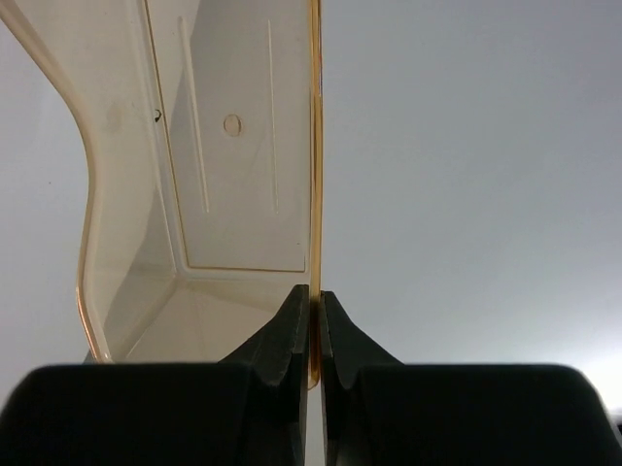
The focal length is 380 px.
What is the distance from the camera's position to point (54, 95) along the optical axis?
0.20 meters

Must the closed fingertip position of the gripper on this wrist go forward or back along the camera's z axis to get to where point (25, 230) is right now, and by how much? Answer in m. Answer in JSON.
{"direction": "forward", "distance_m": 0.072}

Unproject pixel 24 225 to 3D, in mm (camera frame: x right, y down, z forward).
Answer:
(-169, -7, 218)

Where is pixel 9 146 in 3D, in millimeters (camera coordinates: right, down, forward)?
(-141, -42, 173)

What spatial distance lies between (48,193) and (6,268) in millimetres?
50

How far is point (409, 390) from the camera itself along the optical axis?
32mm

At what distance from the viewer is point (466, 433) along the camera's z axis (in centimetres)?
3.0

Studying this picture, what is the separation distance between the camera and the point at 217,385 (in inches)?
1.28

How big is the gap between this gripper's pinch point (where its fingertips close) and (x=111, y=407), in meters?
0.12

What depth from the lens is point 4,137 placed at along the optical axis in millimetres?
167

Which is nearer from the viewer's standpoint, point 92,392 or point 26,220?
point 92,392

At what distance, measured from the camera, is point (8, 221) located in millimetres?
197

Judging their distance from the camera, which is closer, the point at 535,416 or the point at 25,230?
the point at 535,416

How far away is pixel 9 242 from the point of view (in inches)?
8.12

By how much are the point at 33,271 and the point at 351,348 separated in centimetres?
26.2

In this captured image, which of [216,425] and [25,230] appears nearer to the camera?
[216,425]

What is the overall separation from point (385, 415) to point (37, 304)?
1.086ft

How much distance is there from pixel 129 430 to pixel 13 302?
277mm

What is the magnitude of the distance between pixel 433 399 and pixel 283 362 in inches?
1.85

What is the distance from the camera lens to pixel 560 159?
1.140ft

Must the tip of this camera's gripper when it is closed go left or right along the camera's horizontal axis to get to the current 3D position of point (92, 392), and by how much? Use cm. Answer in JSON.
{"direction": "left", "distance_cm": 1.6}

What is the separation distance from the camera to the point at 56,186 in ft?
0.80

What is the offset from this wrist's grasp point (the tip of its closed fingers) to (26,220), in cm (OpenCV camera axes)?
(-16.6, -3.1, 7.0)

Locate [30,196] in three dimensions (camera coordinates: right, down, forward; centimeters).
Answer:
(-16.1, -2.3, 21.2)

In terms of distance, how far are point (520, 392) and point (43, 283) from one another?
0.33 metres
